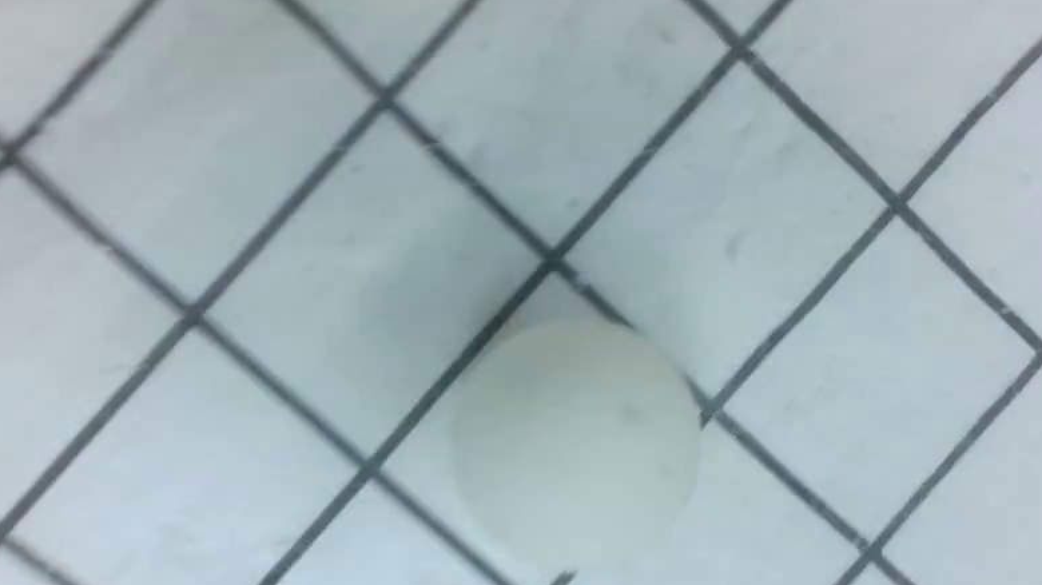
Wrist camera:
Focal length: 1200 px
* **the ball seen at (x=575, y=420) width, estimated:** 4.3 centimetres.
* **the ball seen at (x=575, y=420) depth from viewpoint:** 20.8 centimetres.
